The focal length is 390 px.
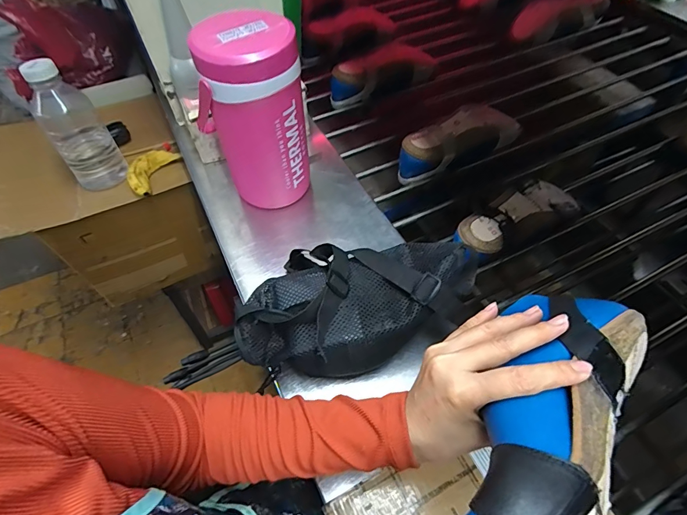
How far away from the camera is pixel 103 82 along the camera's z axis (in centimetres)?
87.9

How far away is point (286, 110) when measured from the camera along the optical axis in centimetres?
47.2

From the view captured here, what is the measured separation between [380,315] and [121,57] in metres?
0.844

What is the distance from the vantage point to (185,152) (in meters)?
0.739

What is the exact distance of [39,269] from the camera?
4.999 feet

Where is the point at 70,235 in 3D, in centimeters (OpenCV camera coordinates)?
(-51.0, -4.1, 73.4)

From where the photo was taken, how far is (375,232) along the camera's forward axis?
0.572 m

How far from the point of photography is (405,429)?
0.291 m

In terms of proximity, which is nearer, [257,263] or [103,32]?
[257,263]

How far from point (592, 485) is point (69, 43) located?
3.473ft

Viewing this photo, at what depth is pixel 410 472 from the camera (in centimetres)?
38.2

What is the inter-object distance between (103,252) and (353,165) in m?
0.537

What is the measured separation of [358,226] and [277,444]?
1.097 ft

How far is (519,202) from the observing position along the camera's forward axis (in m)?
0.583

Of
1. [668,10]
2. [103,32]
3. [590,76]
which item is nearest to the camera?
[103,32]

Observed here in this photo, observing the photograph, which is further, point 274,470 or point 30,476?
point 274,470

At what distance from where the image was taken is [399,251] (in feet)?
1.467

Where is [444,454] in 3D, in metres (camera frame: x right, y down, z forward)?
(0.073, 0.141, 0.282)

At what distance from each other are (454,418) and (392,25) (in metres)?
1.027

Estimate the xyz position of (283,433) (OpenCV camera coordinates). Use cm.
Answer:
(-5.0, 14.6, 32.5)

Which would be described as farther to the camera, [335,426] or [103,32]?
[103,32]

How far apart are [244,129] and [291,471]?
0.378 meters

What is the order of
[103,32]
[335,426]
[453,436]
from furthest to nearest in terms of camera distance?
[103,32], [335,426], [453,436]
